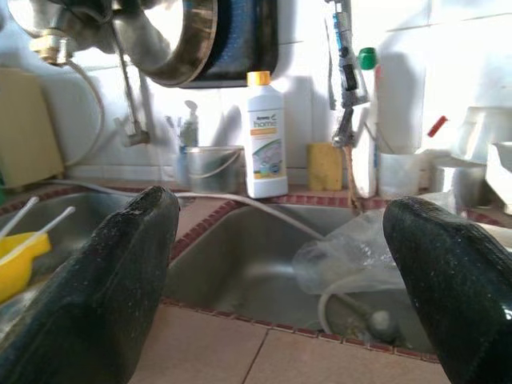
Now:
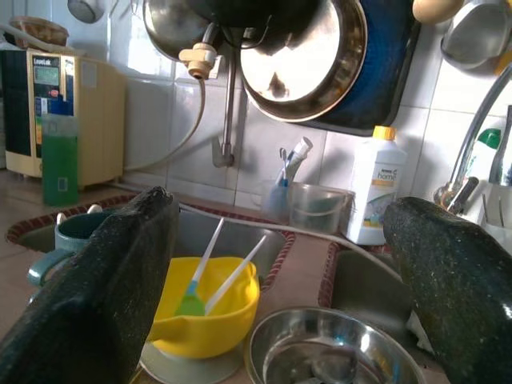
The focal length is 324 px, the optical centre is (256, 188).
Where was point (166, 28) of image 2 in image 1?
[33, 21]
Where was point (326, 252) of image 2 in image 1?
[212, 211]
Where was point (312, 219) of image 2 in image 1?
[209, 181]
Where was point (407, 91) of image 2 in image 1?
[283, 27]
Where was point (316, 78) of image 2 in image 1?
[176, 36]
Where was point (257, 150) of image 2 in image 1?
[165, 122]
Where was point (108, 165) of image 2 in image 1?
[40, 164]
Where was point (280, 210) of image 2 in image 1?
[189, 177]
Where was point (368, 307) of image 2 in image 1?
[281, 259]
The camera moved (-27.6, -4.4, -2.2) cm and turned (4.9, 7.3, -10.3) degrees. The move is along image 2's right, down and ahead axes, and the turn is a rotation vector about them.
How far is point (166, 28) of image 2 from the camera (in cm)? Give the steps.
In image 1: (33, 21)
Lens distortion: small
Corrected for the turn = (33, 21) rotated by (-4.9, -7.3, 10.3) degrees = (13, -1)
Disparity in x = 13 - 166 = -153 px
Pixels from centre = 13 - 256 = -243 px
Depth = (focal length * move right - pixels from centre * move ahead) / disparity = (324 * (-27.6) - (-243) * (-2.2)) / (-153) = (-8942.4 - 534.6) / (-153) = -9477 / (-153) = 61.9 cm
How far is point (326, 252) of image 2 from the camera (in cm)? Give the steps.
In image 1: (212, 211)
Lens distortion: small
Corrected for the turn = (212, 211) rotated by (-4.9, -7.3, 10.3) degrees = (162, 228)
Disparity in x = 162 - 326 = -164 px
Pixels from centre = 162 - 256 = -94 px
Depth = (focal length * move right - pixels from centre * move ahead) / disparity = (324 * (-27.6) - (-94) * (-2.2)) / (-164) = (-8942.4 - 206.8) / (-164) = -9149.2 / (-164) = 55.8 cm
